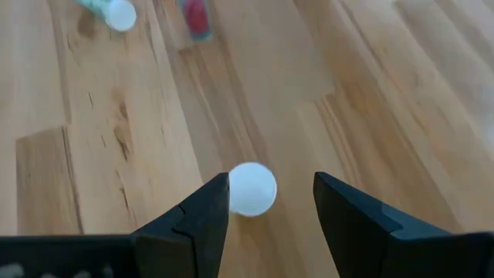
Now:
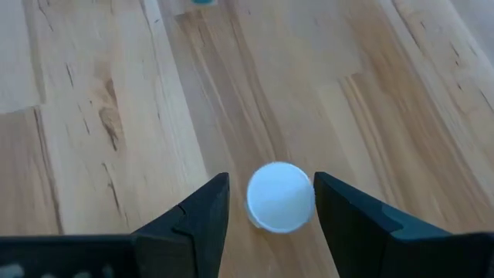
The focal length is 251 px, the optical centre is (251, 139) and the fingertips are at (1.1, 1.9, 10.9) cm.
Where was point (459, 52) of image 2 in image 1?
[418, 74]
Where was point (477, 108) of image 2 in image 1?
[434, 121]
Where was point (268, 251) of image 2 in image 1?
[253, 245]
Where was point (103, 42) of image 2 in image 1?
[118, 73]
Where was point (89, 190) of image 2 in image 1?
[105, 194]
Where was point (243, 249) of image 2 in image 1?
[231, 244]
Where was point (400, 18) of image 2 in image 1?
[367, 46]
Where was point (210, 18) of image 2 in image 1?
[205, 52]
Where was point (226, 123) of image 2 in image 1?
[218, 138]
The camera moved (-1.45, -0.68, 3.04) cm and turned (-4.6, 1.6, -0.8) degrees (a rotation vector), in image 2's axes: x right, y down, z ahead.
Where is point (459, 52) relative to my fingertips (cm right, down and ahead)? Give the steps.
Same point in image 1: (418, 74)
Lens distortion: small
Without the rotation = (418, 74) rotated by (4.6, -1.6, 0.8) degrees = (413, 56)
Shift in x = 413 - 459 = -46 px
Pixels from centre = 413 - 251 = 162 px
Depth = (focal length * move right - pixels from centre * move ahead) / shift = (251 * (-1.45) - 162 * 3.04) / (-46) = (-363.95 - 492.48) / (-46) = -856.43 / (-46) = 18.6 cm
Right of the camera ≈ 15.6 cm
Down from the camera ≈ -6.5 cm
From the fingertips = (right, down, depth) - fingertips = (15.6, -6.5, 18.6) - (1.1, 1.9, 10.9) = (14.5, -8.4, 7.7) cm
Would closing now pinch that exact spot? no
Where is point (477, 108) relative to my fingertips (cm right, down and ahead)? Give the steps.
Same point in image 1: (434, 121)
Lens distortion: small
Without the rotation = (434, 121) rotated by (4.6, -1.6, 0.8) degrees = (425, 104)
Shift in x = 425 - 477 = -52 px
Pixels from centre = 425 - 251 = 174 px
Depth = (focal length * move right - pixels from centre * move ahead) / shift = (251 * (-1.45) - 174 * 3.04) / (-52) = (-363.95 - 528.96) / (-52) = -892.91 / (-52) = 17.2 cm
Right of the camera ≈ 15.7 cm
Down from the camera ≈ -2.2 cm
From the fingertips = (right, down, depth) - fingertips = (15.7, -2.2, 17.2) - (1.1, 1.9, 10.9) = (14.6, -4.1, 6.3) cm
Would closing now pinch that exact spot? no
